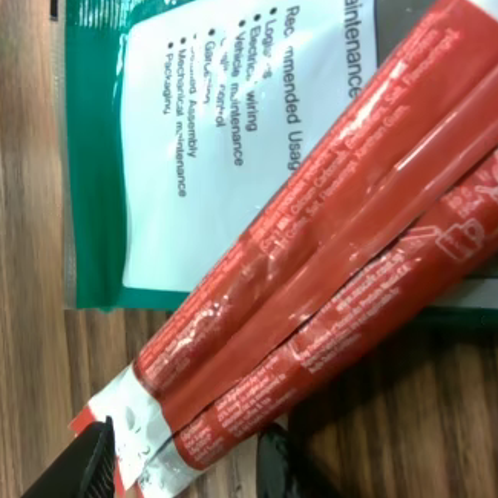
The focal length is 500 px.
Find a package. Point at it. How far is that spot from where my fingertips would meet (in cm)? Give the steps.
Where the fingertips would meet: at (183, 446), depth: about 9.5 cm
Package: at (471, 75), depth: about 6.2 cm
Forward = object depth - fingertip depth = 6.2 - 9.5 = -3.3 cm
Right of the fingertips: about 3.6 cm
Down from the fingertips: about -5.9 cm
Total distance = sqrt(forward^2 + right^2 + down^2) = sqrt((-3.3)^2 + 3.6^2 + (-5.9)^2) = 7.7 cm
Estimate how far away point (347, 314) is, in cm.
7.3
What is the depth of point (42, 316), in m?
0.150
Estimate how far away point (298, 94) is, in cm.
8.9
